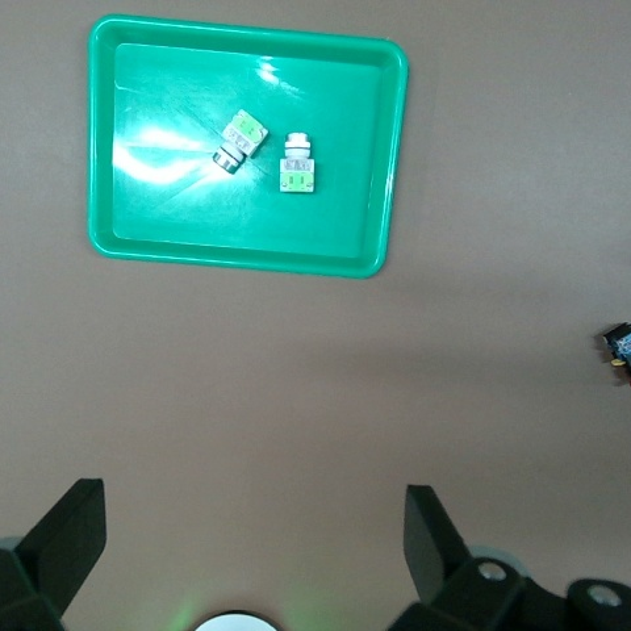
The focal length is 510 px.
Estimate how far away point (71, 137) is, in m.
0.571
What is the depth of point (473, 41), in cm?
55.5
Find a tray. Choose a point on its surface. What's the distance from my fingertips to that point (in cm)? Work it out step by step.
Where the fingertips would meet: pixel (256, 513), depth ≈ 16.4 cm
Tray: pixel (179, 210), depth ≈ 59.1 cm
Ahead = object depth − fingertip depth = 59.1 − 16.4 = 42.7 cm
Right of the fingertips ≈ -11.6 cm
Down from the fingertips ≈ -19.0 cm
Total distance = √(ahead² + right² + down²) = √(42.7² + (-11.6)² + (-19.0)²) = 48.2 cm
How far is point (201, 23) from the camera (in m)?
0.526
